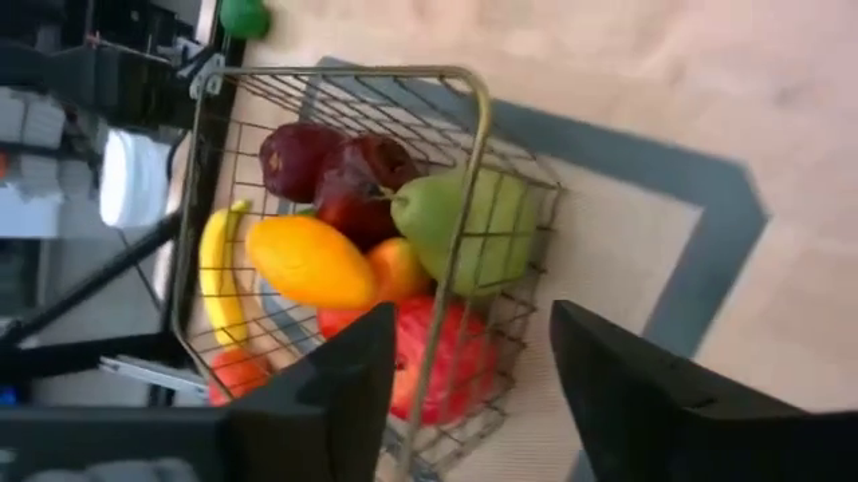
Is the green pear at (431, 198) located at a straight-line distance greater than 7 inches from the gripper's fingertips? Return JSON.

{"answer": false}

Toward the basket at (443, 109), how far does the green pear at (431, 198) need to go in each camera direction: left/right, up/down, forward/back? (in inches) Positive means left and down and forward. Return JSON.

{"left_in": -0.4, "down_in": -3.1, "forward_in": 4.2}

